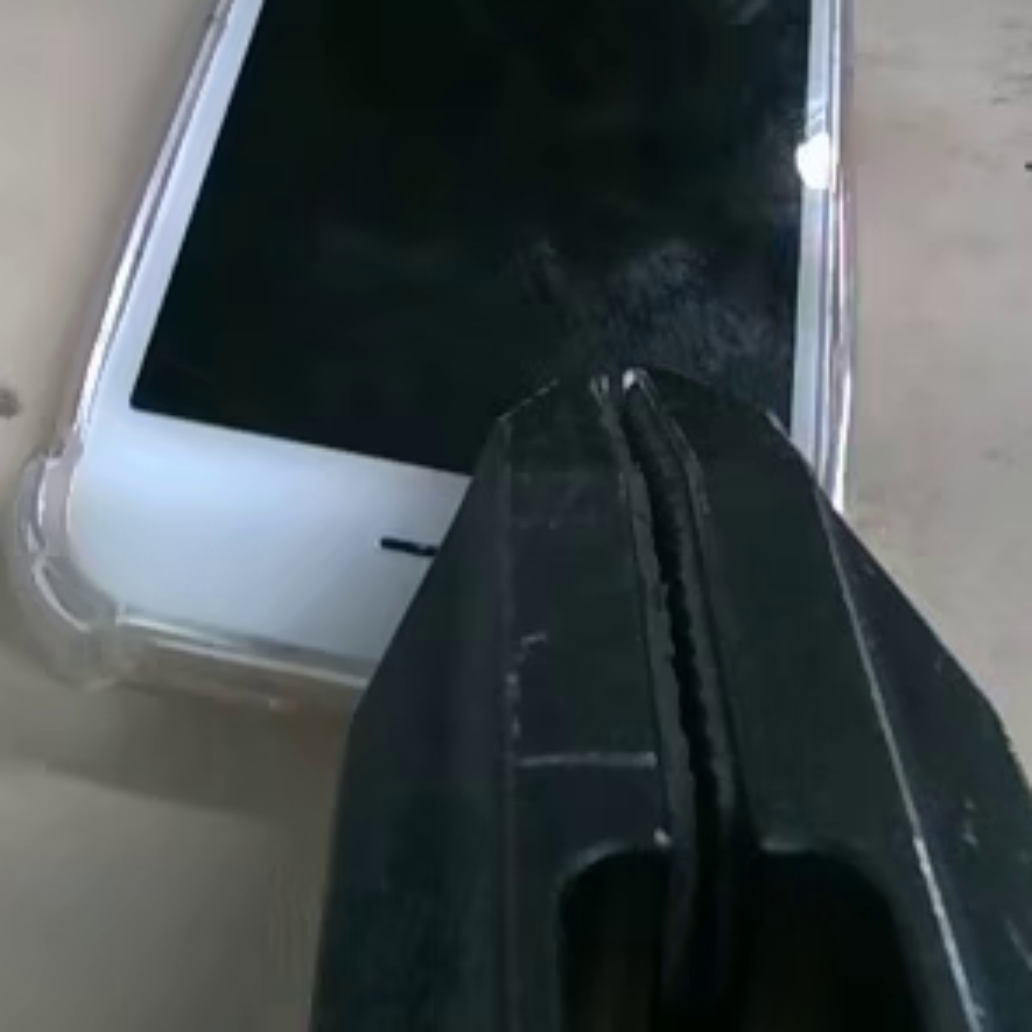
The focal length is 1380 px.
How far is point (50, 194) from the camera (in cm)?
12.0
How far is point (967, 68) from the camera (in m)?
0.144
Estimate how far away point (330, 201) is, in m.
0.118
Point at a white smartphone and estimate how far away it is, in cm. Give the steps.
Pixel: (505, 134)
Opposite edges: (148, 195), (841, 195)
Size in pixels = 841 - 148 = 693 px
True size ≈ 6.2 cm
Depth = focal length * true size / size in pixels = 1380 * 6.2 / 693 = 12.3 cm
